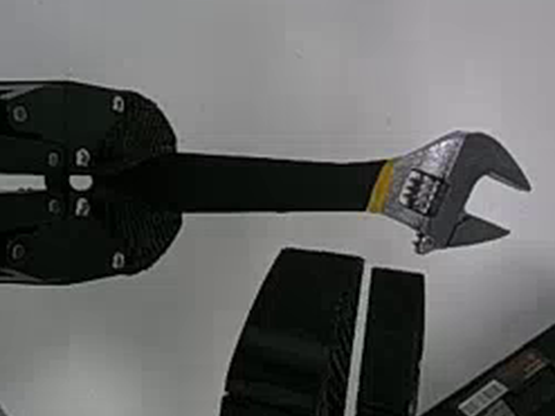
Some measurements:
further back: the point at <407, 160> or the point at <111, 383>:
The point at <111, 383>.
the point at <243, 91> z-depth:
0.319 meters.
farther from lens, the point at <144, 48> or the point at <234, 216>:
The point at <234, 216>.
Euclidean distance the point at <234, 216> to the point at <232, 282>:
0.049 meters.
the point at <407, 160>–the point at <144, 48> distance:
0.179 meters.
